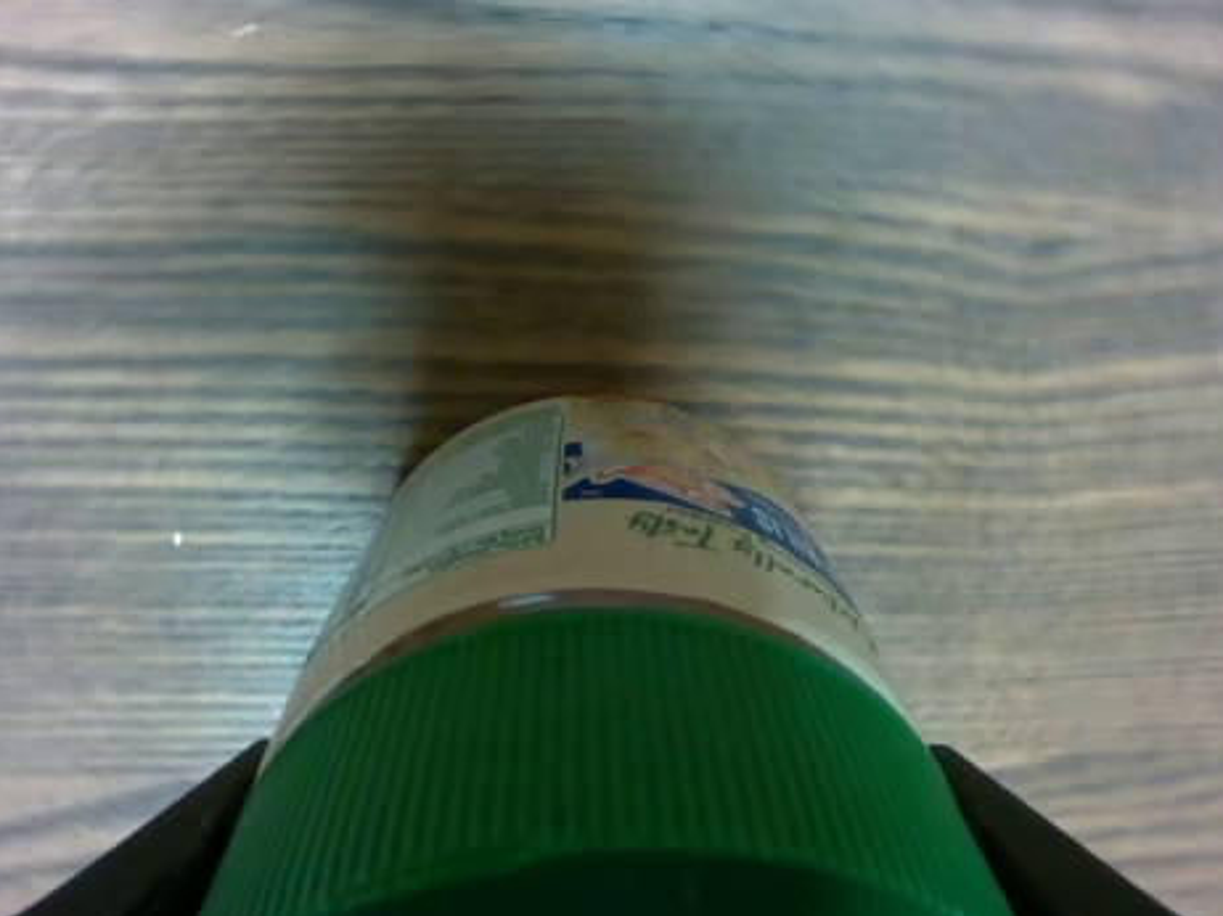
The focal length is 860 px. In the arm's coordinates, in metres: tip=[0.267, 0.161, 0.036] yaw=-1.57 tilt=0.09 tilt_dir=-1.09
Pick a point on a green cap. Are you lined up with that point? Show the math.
Green cap: pixel (610, 779)
Going straight down, the gripper lands at: (595, 587)
Error right in the picture ~ -0.003 m
Error up in the picture ~ 0.028 m, after correcting for the viewing angle (in raw pixels, the point is below the landing spot)
Picture right, in the arm's axes = (cos(yaw), sin(yaw)) = (cos(-1.57), sin(-1.57)) = (0.001, -1.000)
Picture up, in the arm's axes = (-sin(yaw), cos(yaw)) = (1.000, 0.001)
Move = error right * picture right + error up * picture up = -0.003 * (0.001, -1.000) + 0.028 * (1.000, 0.001) = (0.028, 0.003) m
New position = tip + move = (0.267, 0.161) + (0.028, 0.003) = (0.295, 0.164) m
Length of the move = sqrt(0.028**2 + 0.003**2) = 0.028 m
Lined up (within 0.02 m)? 0.028 >= 0.02, so no
